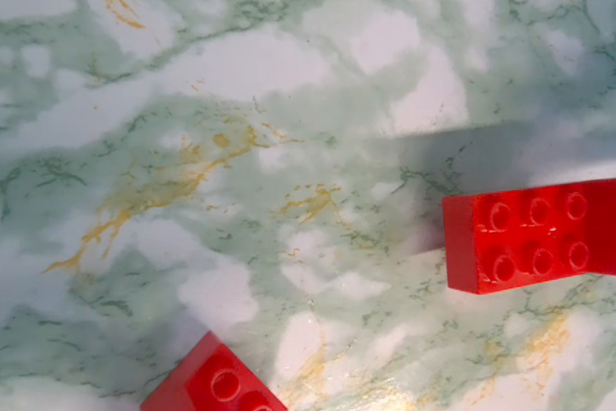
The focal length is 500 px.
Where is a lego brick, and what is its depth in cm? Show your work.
Pixel: (513, 234)
Endpoints: (446, 247), (585, 232)
Apparent size = √((585 - 446)² + (247 - 232)²) = 140 px
Actual size ≈ 4.9 cm
Distance from the camera = focal length · actual size / apparent size = 500 · 4.9 / 140 = 17.5 cm
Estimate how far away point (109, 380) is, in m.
0.155
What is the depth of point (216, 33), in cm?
16.2
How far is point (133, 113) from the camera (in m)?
0.154
